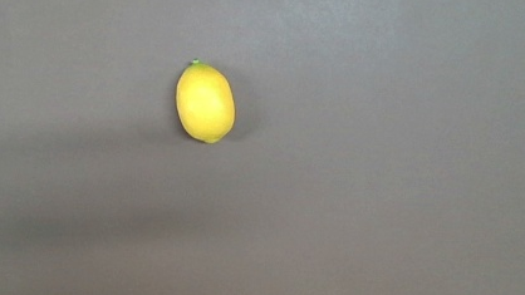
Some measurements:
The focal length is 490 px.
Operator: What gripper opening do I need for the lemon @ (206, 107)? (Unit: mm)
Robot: Approximately 62 millimetres
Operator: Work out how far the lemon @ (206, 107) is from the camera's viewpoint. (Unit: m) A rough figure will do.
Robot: Approximately 0.52 metres
